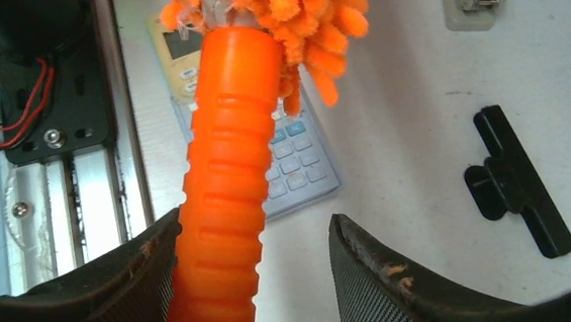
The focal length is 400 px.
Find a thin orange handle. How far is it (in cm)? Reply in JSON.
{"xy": [211, 313], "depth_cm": 10.7}
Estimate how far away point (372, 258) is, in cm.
10.1
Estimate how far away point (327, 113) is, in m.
0.269
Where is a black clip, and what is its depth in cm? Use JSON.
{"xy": [503, 186], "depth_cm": 23.4}
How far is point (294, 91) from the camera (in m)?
0.136
